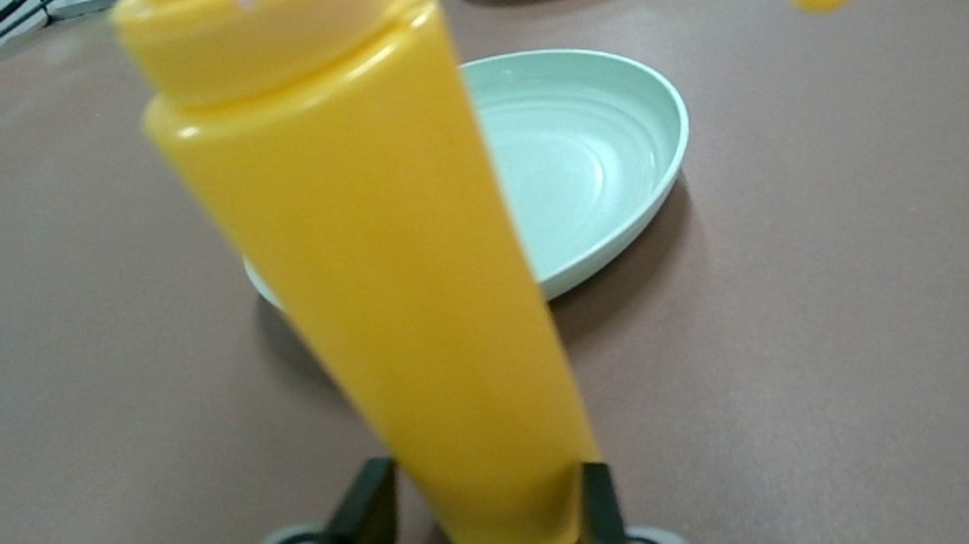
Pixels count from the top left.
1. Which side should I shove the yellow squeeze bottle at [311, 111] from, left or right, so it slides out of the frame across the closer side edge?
Right.
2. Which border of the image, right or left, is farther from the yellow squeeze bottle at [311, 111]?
Right.
